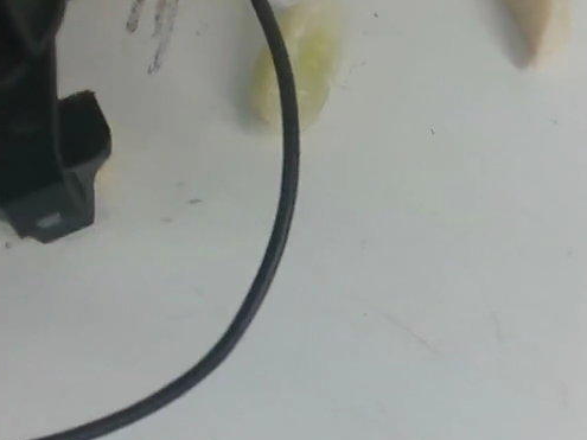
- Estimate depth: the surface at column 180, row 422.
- 384 mm
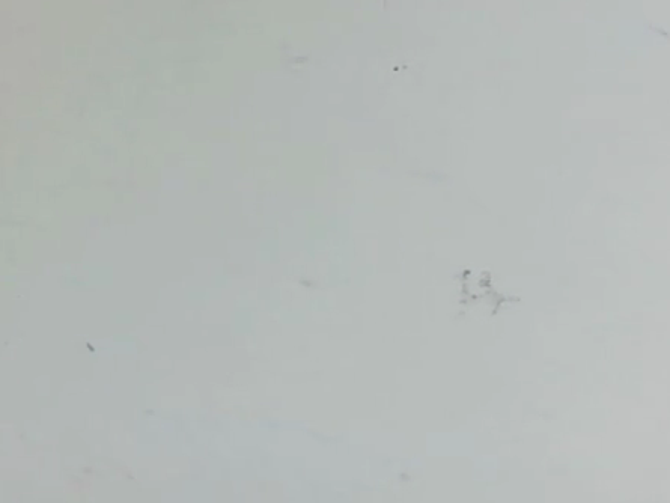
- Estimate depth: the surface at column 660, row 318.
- 313 mm
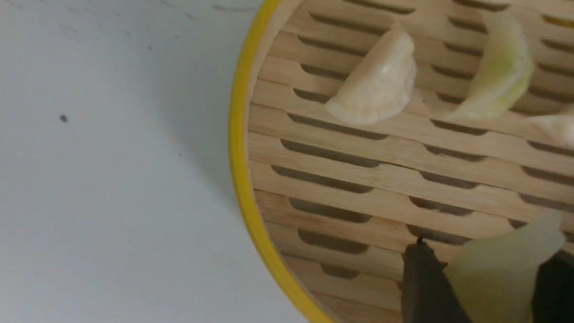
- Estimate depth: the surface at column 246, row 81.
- 193 mm
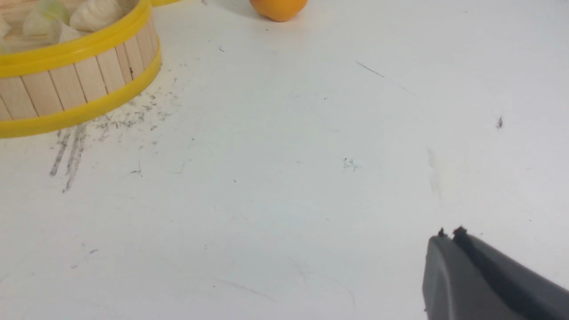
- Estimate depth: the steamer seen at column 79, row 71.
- 317 mm
